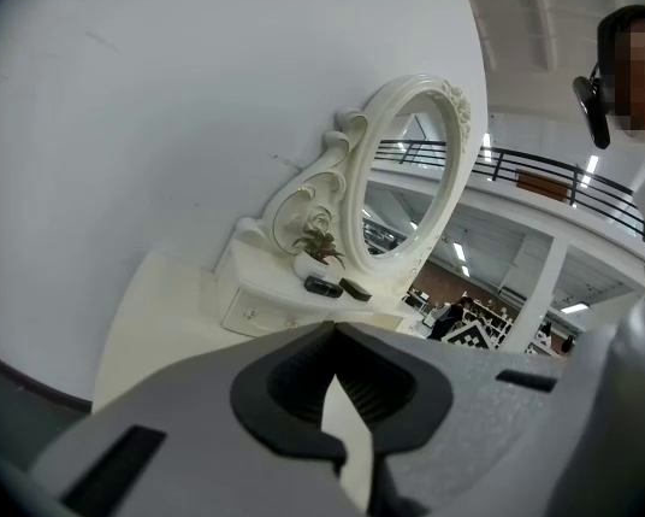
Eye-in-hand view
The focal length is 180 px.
Operator: From point column 237, row 339, how far is point column 454, row 228?
Options: 429.5 cm | 232.2 cm | 1469.1 cm | 794.3 cm
Robot: 429.5 cm
Operator: is point column 454, row 228 nearer to camera compared to point column 237, row 339
Options: Yes | No
Robot: No
Operator: For this image, determine the depth of point column 457, row 271.
Options: 103.1 cm | 214.3 cm | 445.1 cm
Robot: 445.1 cm
Operator: What's the depth to point column 468, row 134?
Options: 96.3 cm | 423.7 cm | 45.9 cm | 202.0 cm
Robot: 45.9 cm
Operator: what is distance of point column 187, row 289 to the camera
Options: 11.5 cm | 24.8 cm | 53.2 cm
Robot: 24.8 cm
Operator: From where the camera is, is point column 428, row 94 the more distant one compared to point column 469, row 262?
Options: Yes | No
Robot: No
